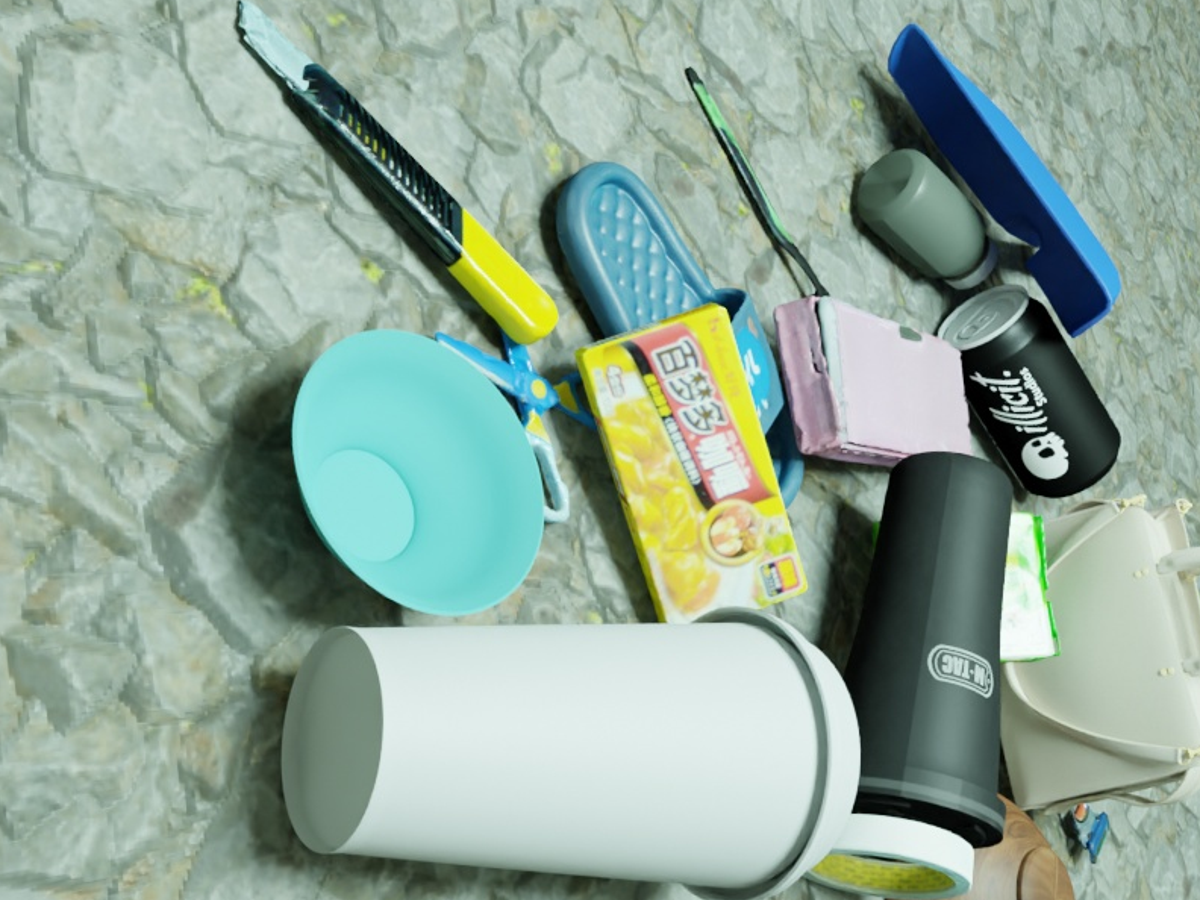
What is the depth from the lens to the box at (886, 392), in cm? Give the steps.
Edges: (784, 382), (963, 382)
Actual size across the view ≈ 11.0 cm
Size in pixels = 963 - 784 = 179 px
Focal length ≈ 1390 px
Distance from the camera = focal length * actual size / size in pixels = 1390 * 11.0 / 179 = 85.4 cm
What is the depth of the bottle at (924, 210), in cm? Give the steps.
Edges: (868, 166), (986, 278)
Actual size across the view ≈ 11.3 cm
Size in pixels = sqrt((986 - 868)^2 + (278 - 166)^2) = 163 px
Distance from the camera = focal length * actual size / size in pixels = 1390 * 11.3 / 163 = 96.4 cm
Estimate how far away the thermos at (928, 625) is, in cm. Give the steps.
Edges: (934, 452), (926, 824)
Actual size across the view ≈ 20.8 cm
Size in pixels = sqrt((934 - 926)^2 + (824 - 452)^2) = 372 px
Distance from the camera = focal length * actual size / size in pixels = 1390 * 20.8 / 372 = 77.7 cm
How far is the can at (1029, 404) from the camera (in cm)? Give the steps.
Edges: (975, 293), (1086, 490)
Actual size across the view ≈ 16.1 cm
Size in pixels = sqrt((1086 - 975)^2 + (490 - 293)^2) = 226 px
Distance from the camera = focal length * actual size / size in pixels = 1390 * 16.1 / 226 = 99.0 cm
